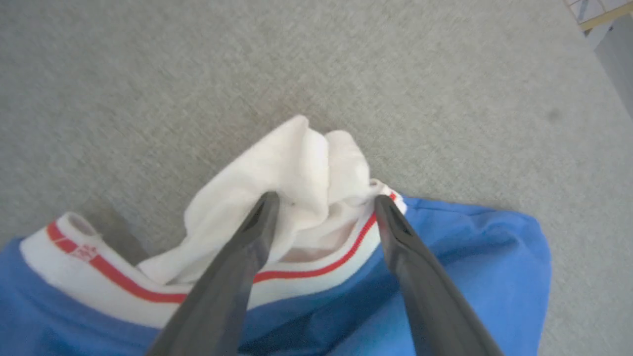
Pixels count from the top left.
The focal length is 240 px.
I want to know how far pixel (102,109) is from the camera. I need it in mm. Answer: approximately 98 millimeters
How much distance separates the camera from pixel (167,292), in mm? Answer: approximately 97 millimeters
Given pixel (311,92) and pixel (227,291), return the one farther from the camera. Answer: pixel (311,92)
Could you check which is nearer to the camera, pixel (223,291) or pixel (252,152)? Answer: pixel (223,291)
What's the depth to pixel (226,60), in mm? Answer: approximately 106 millimeters
